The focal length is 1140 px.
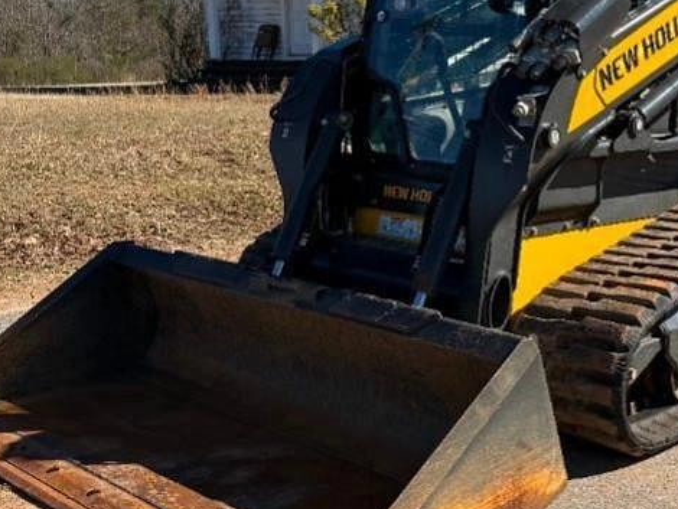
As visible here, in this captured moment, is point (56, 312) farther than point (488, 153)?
Yes

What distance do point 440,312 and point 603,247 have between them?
39.8 inches

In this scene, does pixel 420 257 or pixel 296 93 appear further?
pixel 296 93

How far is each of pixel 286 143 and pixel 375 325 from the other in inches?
59.9

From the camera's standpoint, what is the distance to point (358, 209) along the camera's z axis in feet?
17.6

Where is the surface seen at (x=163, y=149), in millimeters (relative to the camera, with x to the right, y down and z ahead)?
(-1765, -1082, 11961)

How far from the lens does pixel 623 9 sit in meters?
4.74

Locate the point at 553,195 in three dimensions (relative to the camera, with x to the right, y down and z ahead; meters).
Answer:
(0.91, -0.25, 4.83)

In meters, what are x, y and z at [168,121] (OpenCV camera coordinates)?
(-1.96, -1.55, 13.58)

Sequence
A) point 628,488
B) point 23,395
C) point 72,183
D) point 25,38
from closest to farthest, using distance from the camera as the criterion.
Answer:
point 628,488 → point 23,395 → point 72,183 → point 25,38

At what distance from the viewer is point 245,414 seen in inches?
191

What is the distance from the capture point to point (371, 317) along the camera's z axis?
4206 millimetres

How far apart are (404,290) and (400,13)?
1407mm

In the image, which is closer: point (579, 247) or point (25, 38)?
point (579, 247)

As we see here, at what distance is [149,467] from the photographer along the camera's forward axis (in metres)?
4.40

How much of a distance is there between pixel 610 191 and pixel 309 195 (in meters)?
1.39

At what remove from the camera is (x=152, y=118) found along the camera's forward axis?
13.9 m

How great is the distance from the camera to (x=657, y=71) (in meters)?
5.00

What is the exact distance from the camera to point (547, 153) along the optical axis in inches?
175

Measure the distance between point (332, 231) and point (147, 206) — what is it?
492cm

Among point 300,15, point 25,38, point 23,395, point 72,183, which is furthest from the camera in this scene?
point 25,38

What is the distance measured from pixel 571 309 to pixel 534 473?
3.10ft

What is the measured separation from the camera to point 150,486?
4247 millimetres
